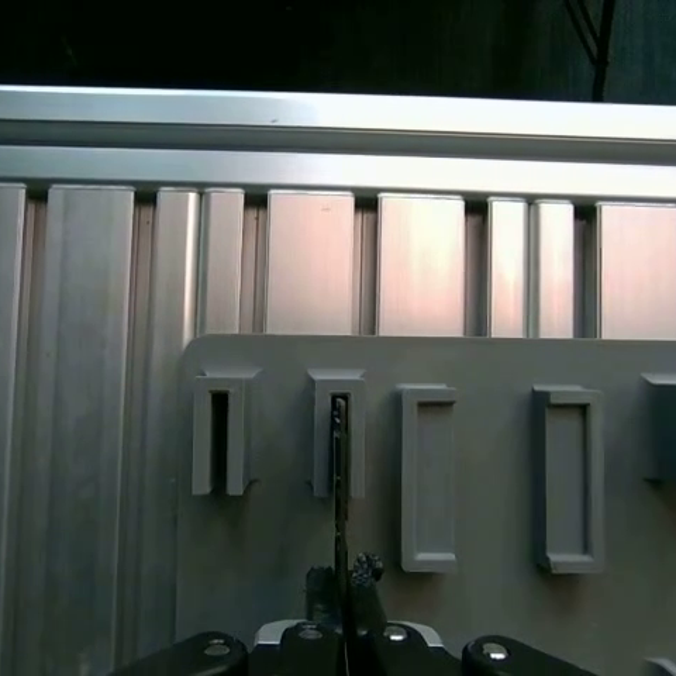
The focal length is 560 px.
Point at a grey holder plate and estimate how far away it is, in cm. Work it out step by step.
Pixel: (514, 517)
Edges: (454, 643), (460, 338)
Apparent size = sqrt((460 - 454)^2 + (643 - 338)^2) = 305 px
Actual size: about 10.3 cm
Depth = focal length * actual size / apparent size = 560 * 10.3 / 305 = 18.9 cm
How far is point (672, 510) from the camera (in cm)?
18.9
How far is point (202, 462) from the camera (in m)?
0.169
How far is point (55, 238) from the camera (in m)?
0.199
